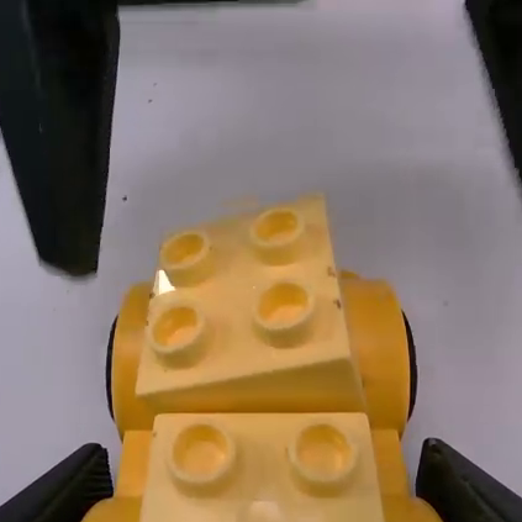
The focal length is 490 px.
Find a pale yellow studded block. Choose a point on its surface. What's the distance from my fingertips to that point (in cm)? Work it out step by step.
Where the fingertips would meet: at (263, 469), depth ≈ 9.5 cm
Pale yellow studded block: at (256, 496), depth ≈ 6.4 cm
Ahead = object depth − fingertip depth = 6.4 − 9.5 = -3.1 cm
Right of the fingertips ≈ -0.1 cm
Down from the fingertips ≈ -0.8 cm
Total distance = √(ahead² + right² + down²) = √((-3.1)² + (-0.1)² + (-0.8)²) = 3.2 cm
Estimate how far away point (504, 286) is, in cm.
14.0
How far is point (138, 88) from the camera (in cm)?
22.4
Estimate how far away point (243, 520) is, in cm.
6.2
